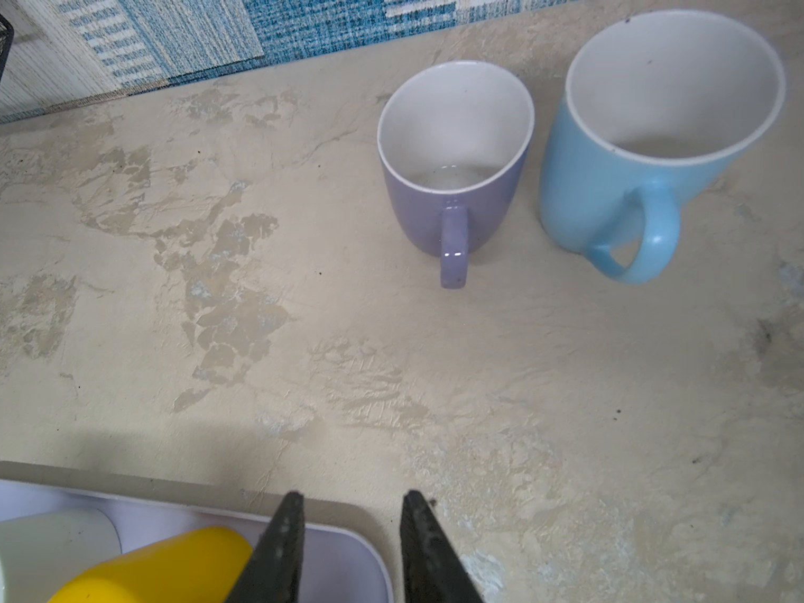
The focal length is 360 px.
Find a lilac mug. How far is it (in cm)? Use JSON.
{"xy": [455, 130], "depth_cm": 25.7}
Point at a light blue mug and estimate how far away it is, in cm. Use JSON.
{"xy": [673, 96], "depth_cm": 19.4}
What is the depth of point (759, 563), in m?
0.182
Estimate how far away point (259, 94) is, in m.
0.376
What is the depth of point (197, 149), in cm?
37.3
